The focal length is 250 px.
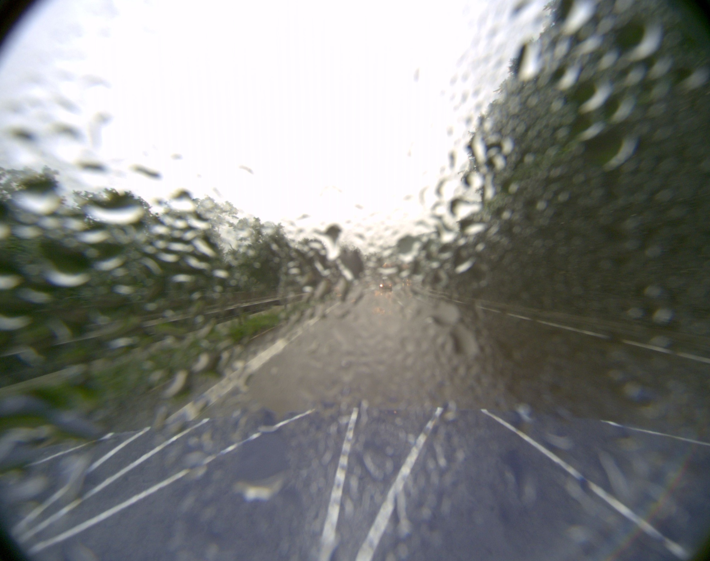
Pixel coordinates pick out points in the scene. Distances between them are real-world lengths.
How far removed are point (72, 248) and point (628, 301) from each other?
2709 cm

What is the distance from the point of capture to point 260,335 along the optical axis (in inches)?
280

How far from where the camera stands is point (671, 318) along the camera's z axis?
6172 millimetres

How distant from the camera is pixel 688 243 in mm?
6256

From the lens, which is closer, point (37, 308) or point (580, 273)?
point (580, 273)

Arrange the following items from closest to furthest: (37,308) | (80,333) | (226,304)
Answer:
(80,333)
(37,308)
(226,304)

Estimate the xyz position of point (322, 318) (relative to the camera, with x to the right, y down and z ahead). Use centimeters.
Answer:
(-149, 156, 1095)

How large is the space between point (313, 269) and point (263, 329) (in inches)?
1863

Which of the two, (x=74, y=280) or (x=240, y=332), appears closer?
(x=240, y=332)

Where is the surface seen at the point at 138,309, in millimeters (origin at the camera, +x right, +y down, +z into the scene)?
(-10623, 1294, 12146)

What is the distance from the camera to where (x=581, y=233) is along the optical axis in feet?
31.6

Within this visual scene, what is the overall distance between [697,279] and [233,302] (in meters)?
23.0

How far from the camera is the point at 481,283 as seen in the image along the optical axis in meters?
17.2

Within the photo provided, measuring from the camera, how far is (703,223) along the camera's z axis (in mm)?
5921

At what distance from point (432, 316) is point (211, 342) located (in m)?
8.49

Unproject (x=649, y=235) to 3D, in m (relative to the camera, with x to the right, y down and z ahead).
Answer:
(8.35, -1.36, 7.10)

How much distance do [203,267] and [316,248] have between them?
53.4 metres

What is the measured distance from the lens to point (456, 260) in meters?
25.3

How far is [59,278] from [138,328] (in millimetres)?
4194

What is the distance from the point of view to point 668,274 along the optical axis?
6.41 m

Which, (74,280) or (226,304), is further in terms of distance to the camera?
(226,304)

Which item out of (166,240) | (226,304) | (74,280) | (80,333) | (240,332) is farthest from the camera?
(166,240)

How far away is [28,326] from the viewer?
27.0 ft
